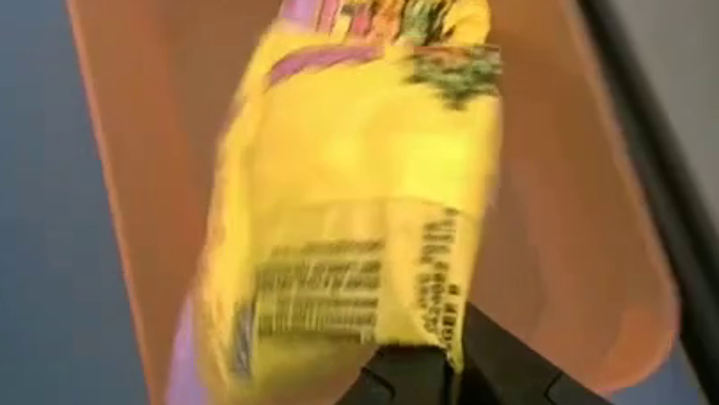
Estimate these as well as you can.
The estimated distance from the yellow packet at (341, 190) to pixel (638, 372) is 9.3 cm.
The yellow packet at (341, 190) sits 9.4 cm from the camera.
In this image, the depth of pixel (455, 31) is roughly 19.1 cm.
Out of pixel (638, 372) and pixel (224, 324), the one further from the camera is pixel (638, 372).
